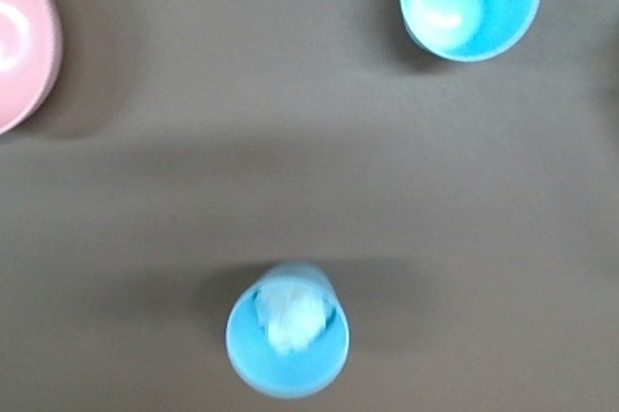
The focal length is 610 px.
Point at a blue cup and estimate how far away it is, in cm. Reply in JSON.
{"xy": [288, 332], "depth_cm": 44.1}
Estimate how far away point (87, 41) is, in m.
0.419
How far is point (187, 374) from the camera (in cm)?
47.2
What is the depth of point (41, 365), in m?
0.473
